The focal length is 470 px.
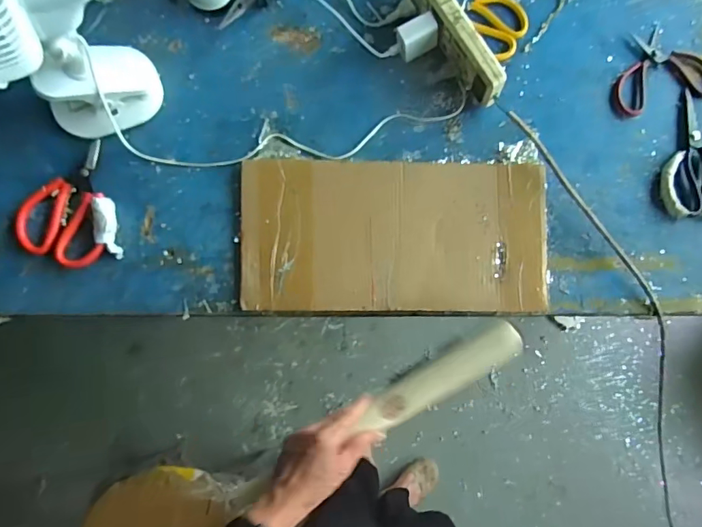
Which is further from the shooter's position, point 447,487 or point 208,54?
point 447,487

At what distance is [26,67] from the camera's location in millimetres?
557

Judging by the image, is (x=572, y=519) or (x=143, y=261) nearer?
(x=143, y=261)

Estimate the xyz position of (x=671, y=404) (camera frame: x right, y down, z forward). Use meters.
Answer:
(0.916, 0.401, 1.249)

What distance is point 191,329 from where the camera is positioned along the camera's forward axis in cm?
135.3

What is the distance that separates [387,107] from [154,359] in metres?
1.01

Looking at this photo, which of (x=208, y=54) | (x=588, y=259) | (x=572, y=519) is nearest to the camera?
(x=588, y=259)

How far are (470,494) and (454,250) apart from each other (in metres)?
0.87

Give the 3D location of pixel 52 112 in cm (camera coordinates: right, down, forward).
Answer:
(-40.3, -20.2, 69.8)

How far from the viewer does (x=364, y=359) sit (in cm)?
129.6

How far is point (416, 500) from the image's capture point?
3.877 ft

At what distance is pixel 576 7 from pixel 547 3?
46 mm

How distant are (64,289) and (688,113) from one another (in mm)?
927

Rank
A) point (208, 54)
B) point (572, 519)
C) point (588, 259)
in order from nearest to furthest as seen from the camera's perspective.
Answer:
point (588, 259), point (208, 54), point (572, 519)

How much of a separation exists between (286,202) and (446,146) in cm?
24.3

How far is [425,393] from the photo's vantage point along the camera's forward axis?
51.1cm

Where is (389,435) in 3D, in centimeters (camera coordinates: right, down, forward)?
(10.6, 47.5, 125.2)

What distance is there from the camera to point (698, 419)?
125.5cm

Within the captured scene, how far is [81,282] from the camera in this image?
66.7 centimetres

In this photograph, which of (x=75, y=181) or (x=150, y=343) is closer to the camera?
(x=75, y=181)

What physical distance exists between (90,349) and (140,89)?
3.156ft

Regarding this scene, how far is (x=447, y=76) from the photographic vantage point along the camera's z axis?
2.323 feet

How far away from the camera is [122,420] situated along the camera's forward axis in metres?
1.30
